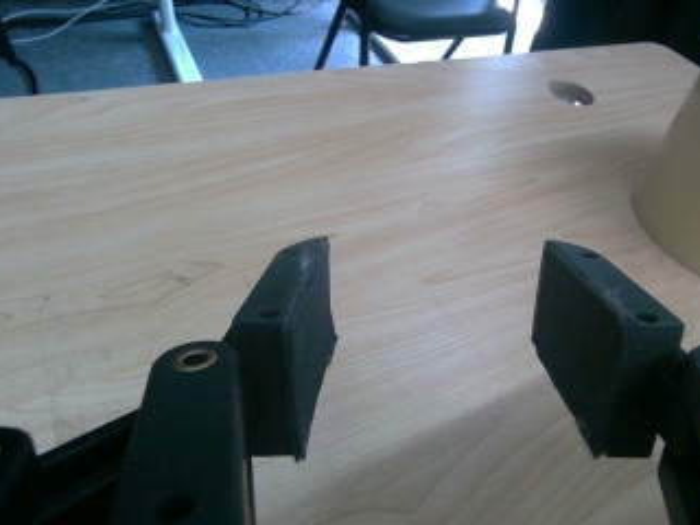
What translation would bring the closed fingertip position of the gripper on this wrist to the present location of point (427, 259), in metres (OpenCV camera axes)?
(0.029, -0.009, 0.183)

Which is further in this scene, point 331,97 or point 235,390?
point 331,97

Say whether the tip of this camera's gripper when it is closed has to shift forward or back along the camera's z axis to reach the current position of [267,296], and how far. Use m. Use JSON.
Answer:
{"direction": "back", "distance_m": 0.026}

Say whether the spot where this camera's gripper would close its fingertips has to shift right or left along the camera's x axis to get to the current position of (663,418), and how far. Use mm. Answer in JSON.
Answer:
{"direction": "right", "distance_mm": 30}

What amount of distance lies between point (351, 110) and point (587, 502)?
1.048 ft

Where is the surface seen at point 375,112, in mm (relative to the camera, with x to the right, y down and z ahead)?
(22, -126, 397)

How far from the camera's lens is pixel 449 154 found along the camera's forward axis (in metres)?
0.370

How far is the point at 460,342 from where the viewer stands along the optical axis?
0.840 ft

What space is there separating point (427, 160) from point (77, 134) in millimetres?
245

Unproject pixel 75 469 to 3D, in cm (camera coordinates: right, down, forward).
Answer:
(-3.7, 2.8, 6.6)

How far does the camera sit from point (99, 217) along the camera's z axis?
288 mm

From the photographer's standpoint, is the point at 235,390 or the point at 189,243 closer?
the point at 235,390

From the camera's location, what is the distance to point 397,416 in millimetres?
225

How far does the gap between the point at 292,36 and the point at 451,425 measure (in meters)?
1.817

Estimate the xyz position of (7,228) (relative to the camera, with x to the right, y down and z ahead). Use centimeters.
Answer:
(-18.8, -1.9, 27.6)

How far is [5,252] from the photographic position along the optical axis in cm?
26.5

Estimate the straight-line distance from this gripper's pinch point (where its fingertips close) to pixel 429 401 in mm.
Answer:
137

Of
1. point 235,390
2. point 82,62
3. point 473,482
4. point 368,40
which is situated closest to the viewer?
point 235,390

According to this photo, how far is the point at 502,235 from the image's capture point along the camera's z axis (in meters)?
0.315

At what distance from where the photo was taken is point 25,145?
0.322 meters

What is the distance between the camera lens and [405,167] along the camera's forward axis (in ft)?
1.156

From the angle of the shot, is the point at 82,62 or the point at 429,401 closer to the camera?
the point at 429,401

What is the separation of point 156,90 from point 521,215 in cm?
29.4

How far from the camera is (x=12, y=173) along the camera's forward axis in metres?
0.304

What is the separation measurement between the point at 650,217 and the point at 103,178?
0.377m

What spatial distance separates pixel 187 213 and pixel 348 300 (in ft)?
0.379

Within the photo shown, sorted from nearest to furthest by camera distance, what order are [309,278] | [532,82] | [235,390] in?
[235,390] → [309,278] → [532,82]
